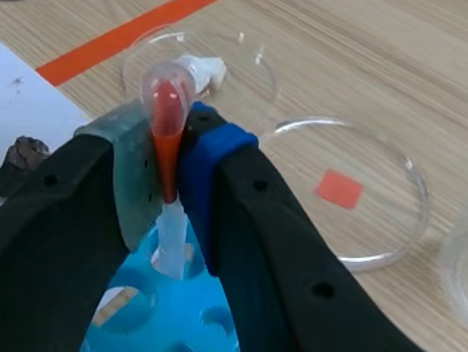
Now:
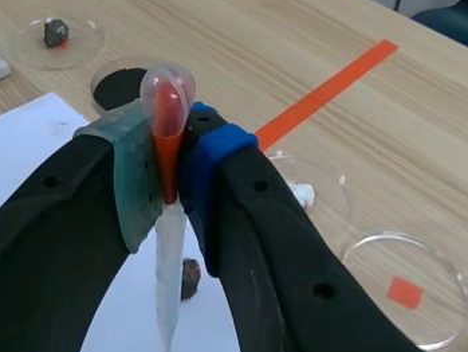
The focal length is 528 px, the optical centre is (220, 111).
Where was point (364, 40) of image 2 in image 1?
out of view
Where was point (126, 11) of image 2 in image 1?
out of view
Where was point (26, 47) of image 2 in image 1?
out of view
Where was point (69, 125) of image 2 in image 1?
out of view
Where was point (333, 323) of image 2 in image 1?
on the gripper
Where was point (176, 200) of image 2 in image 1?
on the gripper
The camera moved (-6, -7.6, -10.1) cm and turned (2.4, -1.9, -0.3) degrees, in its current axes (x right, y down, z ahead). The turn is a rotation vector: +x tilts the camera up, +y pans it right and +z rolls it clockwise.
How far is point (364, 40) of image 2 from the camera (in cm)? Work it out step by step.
In image 1: out of view, so can't triangulate
Estimated depth ≈ 58.4 cm
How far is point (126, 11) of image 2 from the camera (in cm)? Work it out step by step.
In image 1: out of view, so can't triangulate
Estimated depth ≈ 58.3 cm
